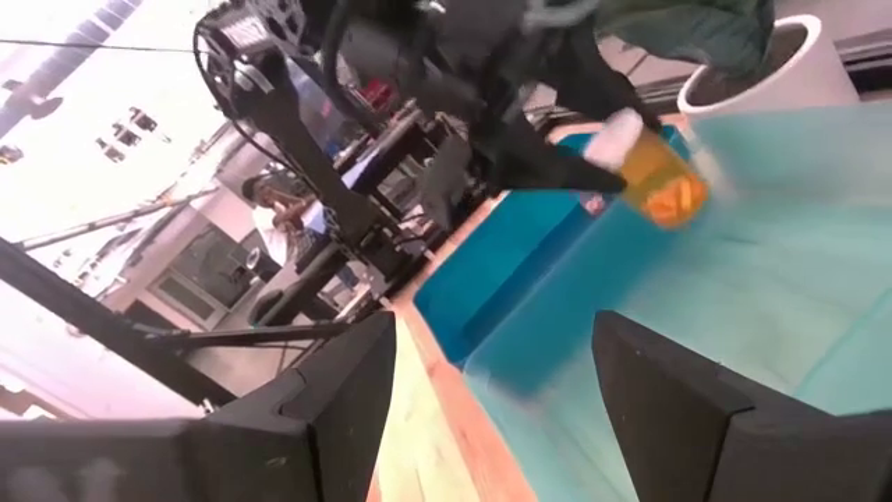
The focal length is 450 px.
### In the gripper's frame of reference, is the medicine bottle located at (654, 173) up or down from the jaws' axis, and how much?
Up: 9 mm

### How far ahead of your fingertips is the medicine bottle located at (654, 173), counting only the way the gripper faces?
165 mm

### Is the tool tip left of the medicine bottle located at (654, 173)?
Yes

